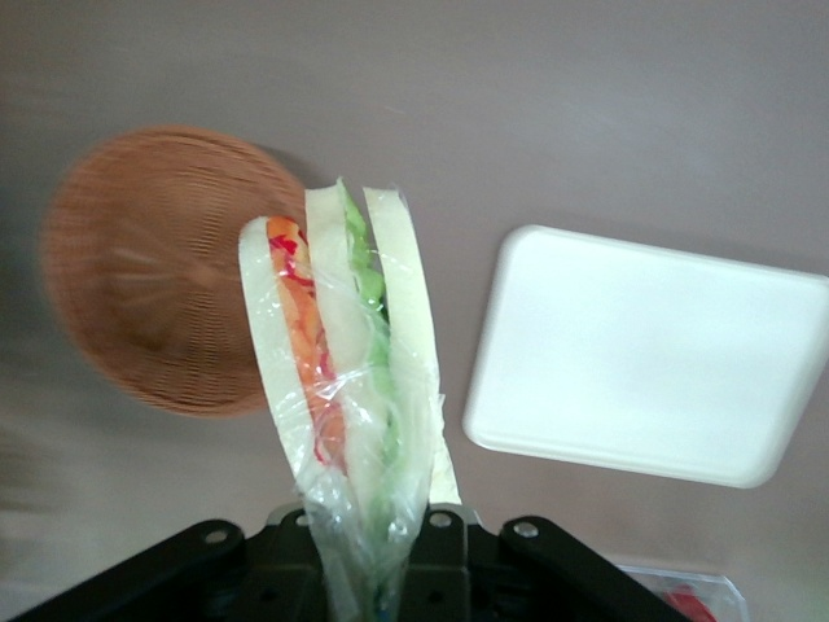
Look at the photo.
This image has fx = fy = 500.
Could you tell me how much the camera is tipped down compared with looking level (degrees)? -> Approximately 73°
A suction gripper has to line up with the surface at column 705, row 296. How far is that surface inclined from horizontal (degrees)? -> Approximately 0°
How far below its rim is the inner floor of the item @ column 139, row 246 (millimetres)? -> Approximately 42 mm
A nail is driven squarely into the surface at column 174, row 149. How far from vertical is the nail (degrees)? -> Approximately 45°
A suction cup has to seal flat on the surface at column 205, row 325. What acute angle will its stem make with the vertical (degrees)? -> Approximately 3°
